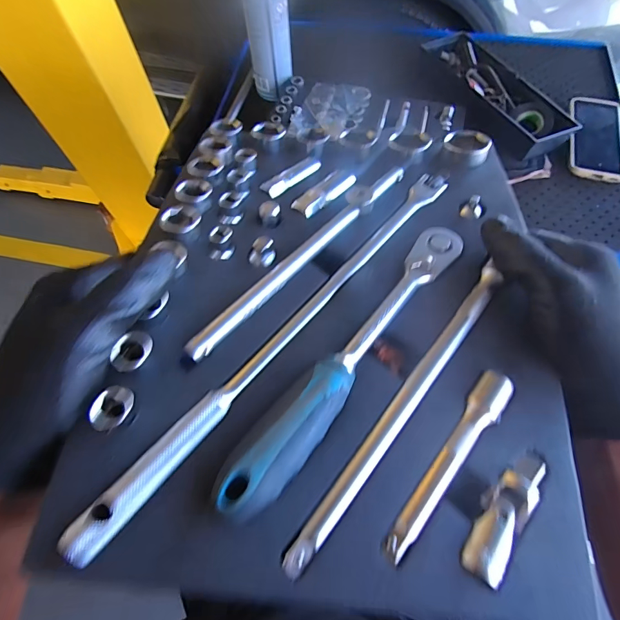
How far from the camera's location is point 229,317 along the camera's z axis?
0.246m

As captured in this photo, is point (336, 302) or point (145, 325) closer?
point (145, 325)

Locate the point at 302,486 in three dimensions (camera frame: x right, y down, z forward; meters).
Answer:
(-0.004, 0.097, 0.207)

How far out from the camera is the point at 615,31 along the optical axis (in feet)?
4.261

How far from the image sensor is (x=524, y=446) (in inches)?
8.85

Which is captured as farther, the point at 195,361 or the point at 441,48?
the point at 441,48

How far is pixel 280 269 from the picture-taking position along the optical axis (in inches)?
10.76

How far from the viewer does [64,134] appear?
1.186 m

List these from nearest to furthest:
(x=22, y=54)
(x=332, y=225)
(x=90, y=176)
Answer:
1. (x=332, y=225)
2. (x=22, y=54)
3. (x=90, y=176)

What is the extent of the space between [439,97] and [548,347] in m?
0.603

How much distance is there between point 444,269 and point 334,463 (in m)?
0.157

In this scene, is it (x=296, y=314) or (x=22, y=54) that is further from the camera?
(x=22, y=54)

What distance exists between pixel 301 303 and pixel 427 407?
10.7 cm

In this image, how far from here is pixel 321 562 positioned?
196mm

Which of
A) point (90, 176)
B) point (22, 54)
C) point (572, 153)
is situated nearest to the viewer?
point (572, 153)

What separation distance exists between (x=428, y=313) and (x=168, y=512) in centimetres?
19.7

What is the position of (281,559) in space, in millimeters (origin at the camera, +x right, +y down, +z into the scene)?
(-15, 128, 194)

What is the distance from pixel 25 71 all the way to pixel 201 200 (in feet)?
3.666

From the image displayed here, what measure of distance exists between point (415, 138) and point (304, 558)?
0.354 m

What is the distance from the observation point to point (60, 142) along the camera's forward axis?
1.187 m

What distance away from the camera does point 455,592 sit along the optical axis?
0.635 ft

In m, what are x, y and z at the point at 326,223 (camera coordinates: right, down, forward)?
(0.013, -0.071, 0.309)

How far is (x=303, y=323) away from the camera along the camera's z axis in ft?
0.848
